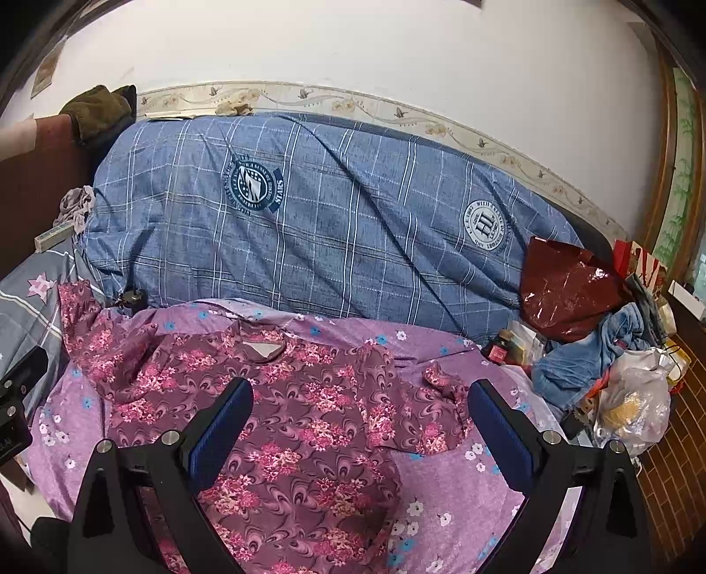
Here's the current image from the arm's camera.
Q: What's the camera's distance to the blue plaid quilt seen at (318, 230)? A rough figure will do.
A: approx. 0.55 m
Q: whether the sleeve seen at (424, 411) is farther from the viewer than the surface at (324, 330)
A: no
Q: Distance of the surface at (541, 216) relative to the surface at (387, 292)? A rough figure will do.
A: approx. 0.50 m
